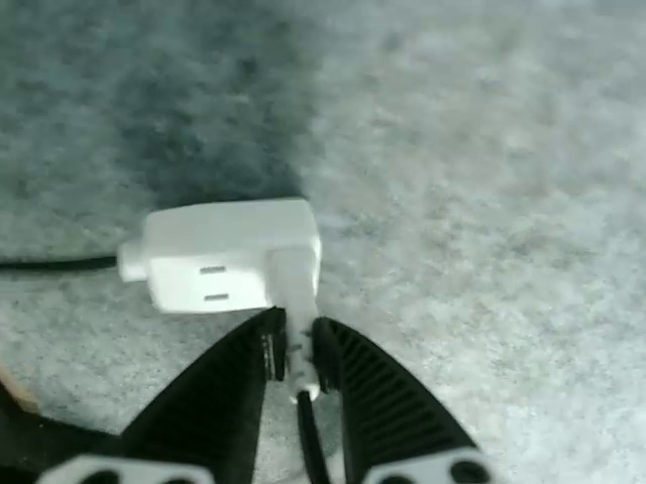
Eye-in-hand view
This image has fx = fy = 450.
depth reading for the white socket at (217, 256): 5 in
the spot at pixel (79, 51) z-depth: 4 in
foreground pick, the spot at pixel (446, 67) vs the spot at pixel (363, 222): The spot at pixel (446, 67)
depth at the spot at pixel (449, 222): 6 in
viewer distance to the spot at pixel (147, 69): 5 in
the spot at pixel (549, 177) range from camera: 5 in
